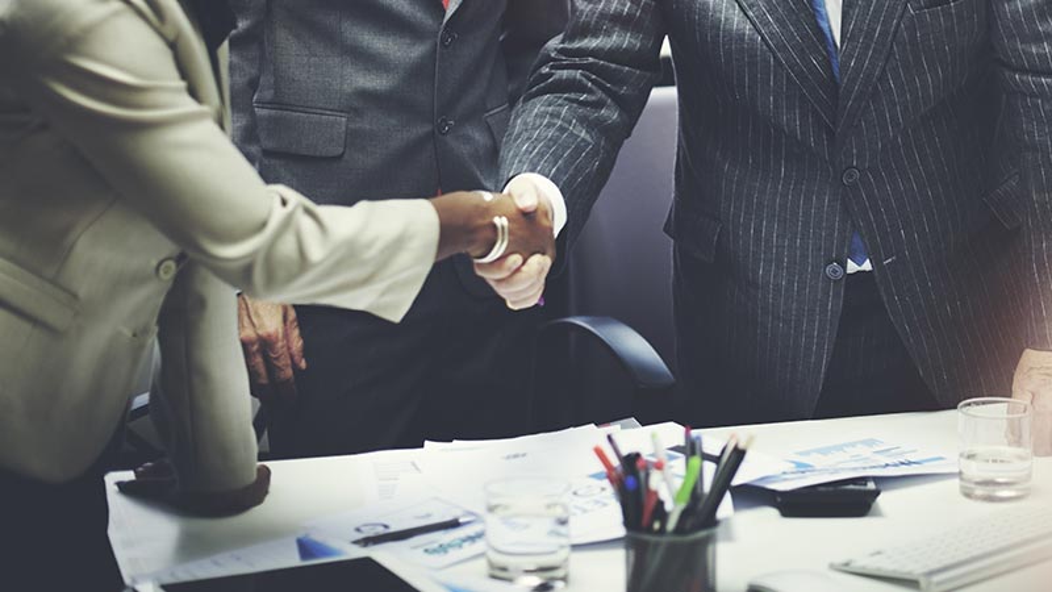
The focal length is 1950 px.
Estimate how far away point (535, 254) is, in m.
2.35
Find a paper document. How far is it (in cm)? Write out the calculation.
Position in the image: (856, 465)
Edges: (751, 483), (954, 457)
Size in pixels = sqrt((954 - 751)^2 + (483 - 457)^2) = 205 px
Real size: about 24.0 cm
Depth = focal length * real size / size in pixels = 1950 * 24.0 / 205 = 228.3 cm
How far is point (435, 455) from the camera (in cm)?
235.6
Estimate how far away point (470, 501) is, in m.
2.18
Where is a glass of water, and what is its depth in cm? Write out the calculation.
Position in the image: (527, 530)
Edges: (524, 478), (533, 586)
Size in pixels = sqrt((533 - 524)^2 + (586 - 478)^2) = 108 px
Real size: about 10.9 cm
Depth = focal length * real size / size in pixels = 1950 * 10.9 / 108 = 196.8 cm
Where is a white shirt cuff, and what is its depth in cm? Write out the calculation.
Position in the image: (549, 195)
Edges: (525, 172), (566, 224)
Size in pixels = sqrt((566 - 525)^2 + (224 - 172)^2) = 66 px
Real size: about 8.6 cm
Depth = focal length * real size / size in pixels = 1950 * 8.6 / 66 = 254.1 cm
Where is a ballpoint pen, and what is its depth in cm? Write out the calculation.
Position in the image: (413, 532)
Edges: (353, 543), (476, 518)
Size in pixels = sqrt((476 - 353)^2 + (543 - 518)^2) = 126 px
Real size: about 13.4 cm
Depth = focal length * real size / size in pixels = 1950 * 13.4 / 126 = 207.4 cm
